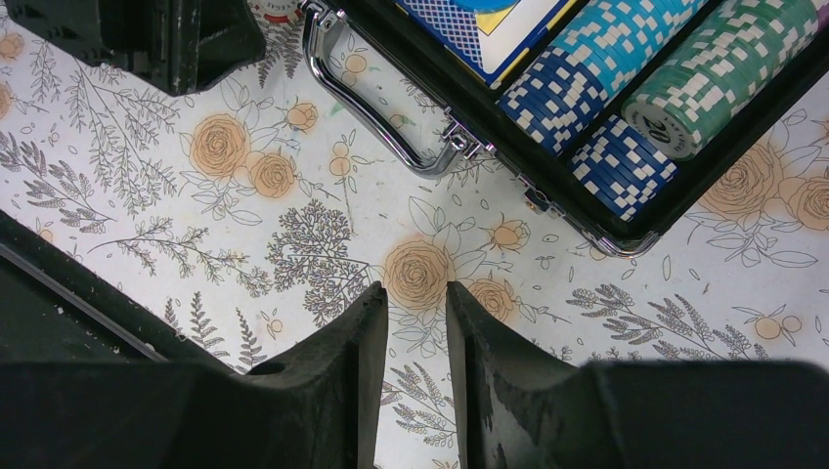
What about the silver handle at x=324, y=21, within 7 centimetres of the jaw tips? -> nope
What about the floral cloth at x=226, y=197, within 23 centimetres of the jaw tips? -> yep
